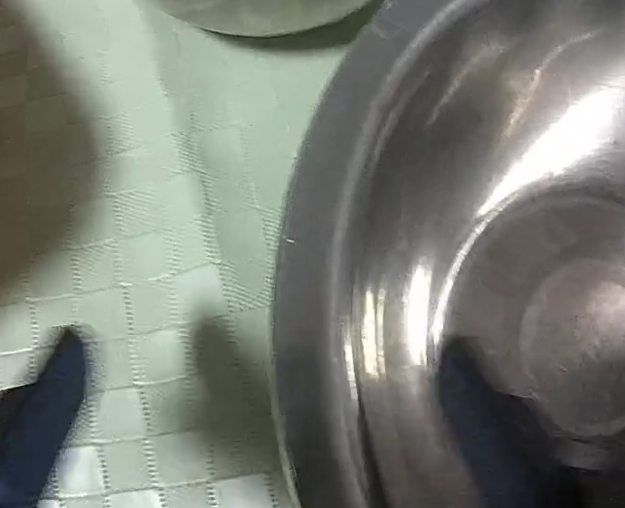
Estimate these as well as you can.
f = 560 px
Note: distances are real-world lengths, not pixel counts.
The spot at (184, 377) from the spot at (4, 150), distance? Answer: ~0.111 m
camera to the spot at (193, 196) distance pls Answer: Roughly 0.188 m from the viewpoint.
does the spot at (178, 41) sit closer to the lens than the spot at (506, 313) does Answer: no
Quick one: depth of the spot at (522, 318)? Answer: About 0.164 m.
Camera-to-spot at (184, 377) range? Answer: It's 0.167 m away.
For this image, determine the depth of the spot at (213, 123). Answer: It's roughly 0.199 m from the lens.
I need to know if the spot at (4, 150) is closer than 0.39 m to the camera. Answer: yes
